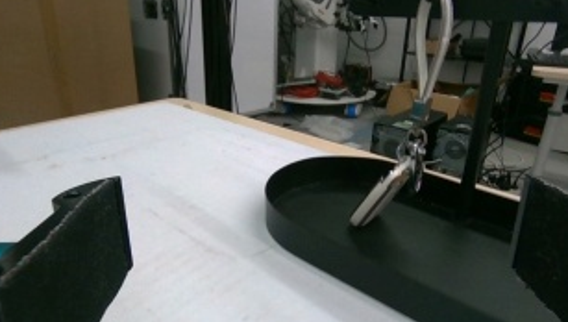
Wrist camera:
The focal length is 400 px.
Question: Compute the depth difference, the point at (267,65) minus the point at (548,60). A rough figure will do. Spell it out.
Answer: five feet

Question: What distance separates the tray at (346,232) from the camera? A rough figure will do. Spell it out.
Answer: one foot

Question: Estimate how far the tray at (346,232) lies from the point at (21,50) in the physical scene. A rough figure will do. Spell it out.
Answer: six feet

Question: Out of the point at (86,284) and the point at (21,50), which one is the farther away?
Answer: the point at (21,50)

Question: distance camera the point at (467,143)
A rough figure will do. Spell it out.
Answer: six feet

Question: From the camera, how far is the point at (361,80)? A rough figure will do. Spell it out.
Answer: eleven feet

Question: Could you estimate how far the point at (395,61) is from the camera? A rough figure will do. Spell it out.
Answer: twelve feet

Question: how far the point at (467,143) from the point at (267,65)
A rough figure will do. Spell it out.
Answer: five feet

